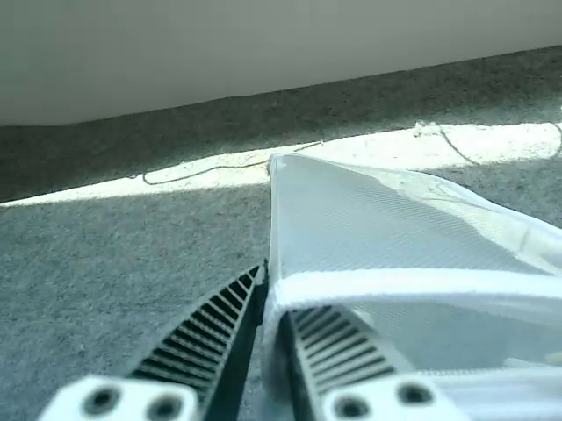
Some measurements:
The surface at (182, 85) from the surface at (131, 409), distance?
Just about 48.6 centimeters.

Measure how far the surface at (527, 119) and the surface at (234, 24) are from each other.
31.9 centimeters or so.

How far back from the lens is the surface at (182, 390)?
About 7.5 centimeters.

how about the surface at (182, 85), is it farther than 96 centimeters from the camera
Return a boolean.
false

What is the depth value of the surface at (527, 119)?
About 37.9 centimeters from the camera.

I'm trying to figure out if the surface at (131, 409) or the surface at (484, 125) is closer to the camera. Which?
The surface at (131, 409) is closest.

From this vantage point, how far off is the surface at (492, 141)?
It's about 36.7 centimeters away.

